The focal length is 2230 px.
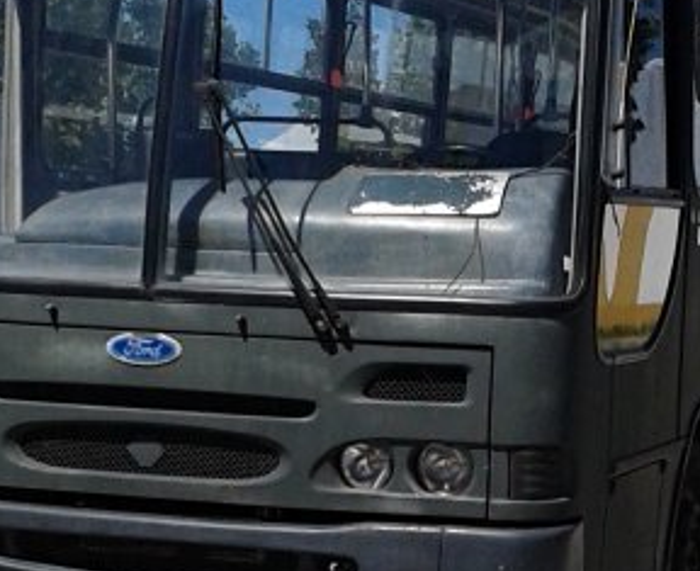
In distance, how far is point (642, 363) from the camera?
23.9ft

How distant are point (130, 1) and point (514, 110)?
126 centimetres

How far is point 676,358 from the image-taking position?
7.76 meters

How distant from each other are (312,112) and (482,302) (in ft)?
2.77

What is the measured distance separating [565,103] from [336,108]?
0.71 m

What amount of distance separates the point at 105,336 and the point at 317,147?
0.87 metres

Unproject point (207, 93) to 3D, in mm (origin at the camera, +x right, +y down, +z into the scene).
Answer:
(-433, -585, 6788)

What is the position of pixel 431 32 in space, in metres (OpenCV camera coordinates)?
(0.25, -0.77, 6.74)

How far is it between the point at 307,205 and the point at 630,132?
111cm

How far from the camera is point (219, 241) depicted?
6.79 m

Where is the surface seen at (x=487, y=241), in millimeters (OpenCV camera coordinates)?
(408, -130, 6618)

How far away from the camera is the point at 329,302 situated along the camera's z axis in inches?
259

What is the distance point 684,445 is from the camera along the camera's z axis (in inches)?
312

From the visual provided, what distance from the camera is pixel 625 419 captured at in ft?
23.3

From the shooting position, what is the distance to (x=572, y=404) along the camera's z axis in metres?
6.57

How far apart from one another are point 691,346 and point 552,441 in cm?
160

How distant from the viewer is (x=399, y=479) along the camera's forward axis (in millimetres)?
6623

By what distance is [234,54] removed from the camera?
688 cm
